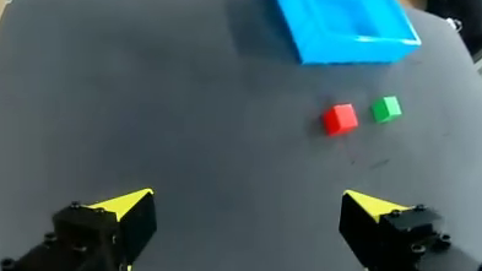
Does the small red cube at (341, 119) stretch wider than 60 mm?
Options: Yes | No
No
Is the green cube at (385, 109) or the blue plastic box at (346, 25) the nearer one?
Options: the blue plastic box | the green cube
the green cube
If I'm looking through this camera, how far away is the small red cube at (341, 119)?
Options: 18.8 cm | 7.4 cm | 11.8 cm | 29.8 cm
29.8 cm
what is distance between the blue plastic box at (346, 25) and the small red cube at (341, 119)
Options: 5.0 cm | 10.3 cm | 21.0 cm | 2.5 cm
21.0 cm
